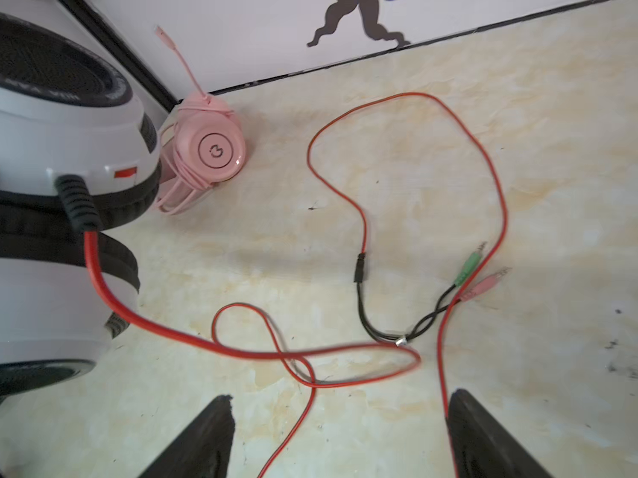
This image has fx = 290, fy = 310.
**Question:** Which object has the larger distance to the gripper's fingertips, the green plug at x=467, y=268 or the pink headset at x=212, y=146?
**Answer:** The pink headset.

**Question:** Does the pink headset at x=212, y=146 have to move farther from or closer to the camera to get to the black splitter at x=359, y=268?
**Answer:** Closer.

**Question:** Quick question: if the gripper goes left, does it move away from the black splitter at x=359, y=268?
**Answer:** Yes.

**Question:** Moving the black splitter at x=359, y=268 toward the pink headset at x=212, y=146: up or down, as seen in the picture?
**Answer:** Up.

